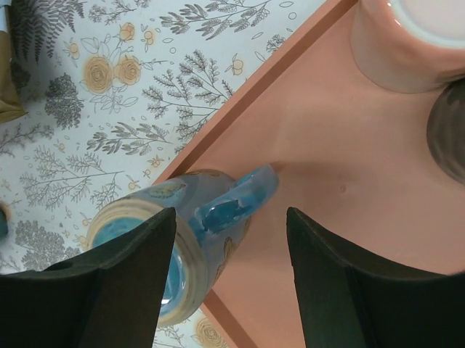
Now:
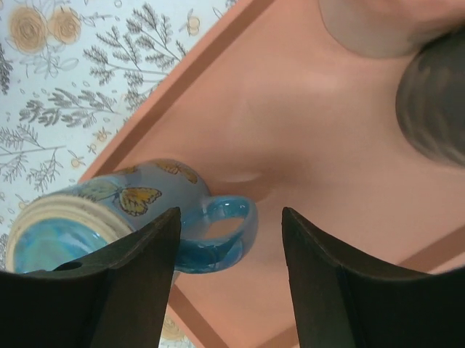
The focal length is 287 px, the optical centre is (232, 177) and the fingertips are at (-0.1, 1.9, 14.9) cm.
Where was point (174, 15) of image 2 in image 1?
[221, 59]
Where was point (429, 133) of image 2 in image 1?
[457, 161]
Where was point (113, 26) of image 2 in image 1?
[168, 69]
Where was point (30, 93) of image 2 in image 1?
[96, 127]
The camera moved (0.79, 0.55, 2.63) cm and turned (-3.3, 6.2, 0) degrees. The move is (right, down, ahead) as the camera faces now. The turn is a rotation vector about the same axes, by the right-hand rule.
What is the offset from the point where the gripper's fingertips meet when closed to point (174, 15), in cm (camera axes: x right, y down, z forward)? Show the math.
In image 1: (221, 59)
Lens distortion: small
With the camera's turn undone = (221, 59) rotated by (3.3, -6.2, 0) degrees = (189, 38)
Disparity in y = 38 - 15 = 23 px
Pixels from centre = 38 - 177 = -139 px
Depth = (focal length * move down - pixels from centre * move ahead) / disparity = (287 * 0.55 - (-139) * 2.63) / 23 = (157.85 - (-365.57)) / 23 = 523.42 / 23 = 22.8 cm
Right of the camera ~ -4.7 cm
Down from the camera ~ -13.0 cm
Offset = (right, down, depth) - fingertips = (-4.7, -13.0, 22.8) - (-0.1, 1.9, 14.9) = (-4.6, -14.9, 7.9) cm
Would the fingertips close on that exact spot? no
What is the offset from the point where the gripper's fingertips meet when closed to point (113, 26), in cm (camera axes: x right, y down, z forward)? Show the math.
In image 1: (168, 69)
Lens distortion: small
With the camera's turn undone = (168, 69) rotated by (3.3, -6.2, 0) degrees = (132, 46)
Disparity in y = 46 - 26 = 20 px
Pixels from centre = 46 - 177 = -131 px
Depth = (focal length * move down - pixels from centre * move ahead) / disparity = (287 * 0.55 - (-131) * 2.63) / 20 = (157.85 - (-344.53)) / 20 = 502.38 / 20 = 25.1 cm
Right of the camera ~ -10.6 cm
Down from the camera ~ -13.4 cm
Offset = (right, down, depth) - fingertips = (-10.6, -13.4, 25.1) - (-0.1, 1.9, 14.9) = (-10.5, -15.3, 10.2) cm
Would the fingertips close on that exact spot? no
